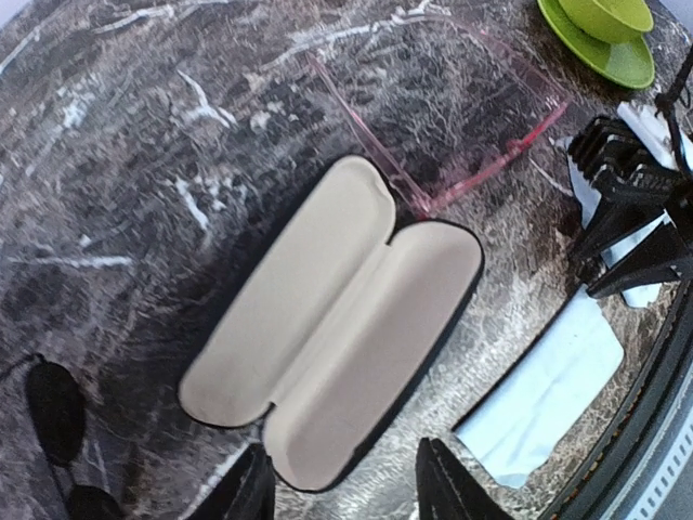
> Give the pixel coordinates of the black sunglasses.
(55,412)
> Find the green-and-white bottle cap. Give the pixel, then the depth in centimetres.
I don't see any green-and-white bottle cap in this image.
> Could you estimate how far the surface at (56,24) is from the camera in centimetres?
24.7 cm
